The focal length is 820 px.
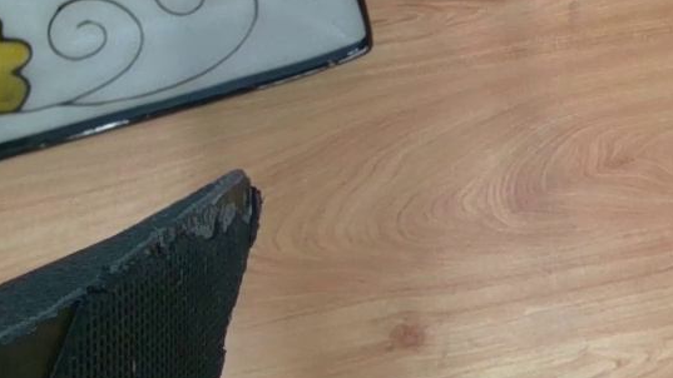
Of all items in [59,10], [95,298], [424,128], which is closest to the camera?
[95,298]

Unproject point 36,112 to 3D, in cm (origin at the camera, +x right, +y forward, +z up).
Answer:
(-11.3, 33.6, 3.1)

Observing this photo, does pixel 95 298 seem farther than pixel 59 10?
No

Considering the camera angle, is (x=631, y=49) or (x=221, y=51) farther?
(x=631, y=49)

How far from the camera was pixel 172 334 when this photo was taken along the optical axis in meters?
0.120

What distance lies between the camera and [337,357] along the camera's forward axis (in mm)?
359

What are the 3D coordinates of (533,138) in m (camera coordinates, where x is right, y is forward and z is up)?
(0.091, 0.370, 0.023)

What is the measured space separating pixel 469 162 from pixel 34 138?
0.176 metres

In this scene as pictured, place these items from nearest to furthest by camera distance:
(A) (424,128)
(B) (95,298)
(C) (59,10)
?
1. (B) (95,298)
2. (C) (59,10)
3. (A) (424,128)

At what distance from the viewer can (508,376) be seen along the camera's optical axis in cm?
36.6

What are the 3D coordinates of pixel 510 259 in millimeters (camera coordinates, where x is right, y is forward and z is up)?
(79, 368, -32)

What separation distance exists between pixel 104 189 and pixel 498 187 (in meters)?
0.166

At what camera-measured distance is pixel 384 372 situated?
1.185 feet

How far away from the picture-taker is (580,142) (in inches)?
14.66

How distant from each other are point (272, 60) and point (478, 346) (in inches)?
6.04

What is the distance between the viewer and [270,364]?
14.04 inches

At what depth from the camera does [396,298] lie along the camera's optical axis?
362mm

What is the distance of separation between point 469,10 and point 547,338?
0.508 ft

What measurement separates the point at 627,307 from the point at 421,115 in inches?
5.21

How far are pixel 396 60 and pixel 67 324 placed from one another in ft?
0.940

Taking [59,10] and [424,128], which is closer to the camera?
[59,10]

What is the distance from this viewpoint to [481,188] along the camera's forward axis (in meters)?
0.367

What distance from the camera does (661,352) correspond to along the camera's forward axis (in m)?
0.374
